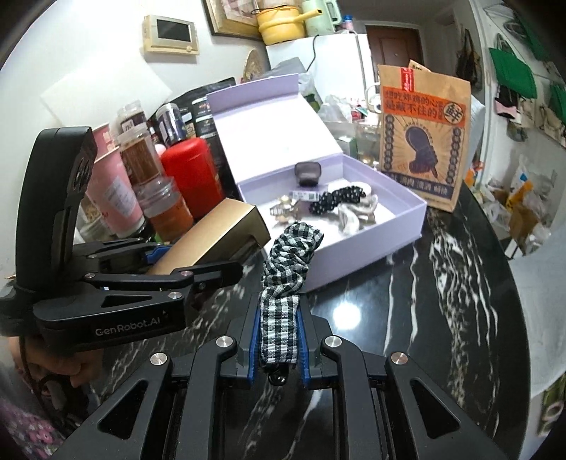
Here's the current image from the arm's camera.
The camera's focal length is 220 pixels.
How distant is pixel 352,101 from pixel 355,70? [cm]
19.3 centimeters.
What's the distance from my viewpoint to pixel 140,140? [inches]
11.2 inches.
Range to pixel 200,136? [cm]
45.3 centimeters.
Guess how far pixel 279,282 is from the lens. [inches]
4.7 inches.
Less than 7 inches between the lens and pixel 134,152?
No.
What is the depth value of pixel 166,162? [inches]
13.7 inches.
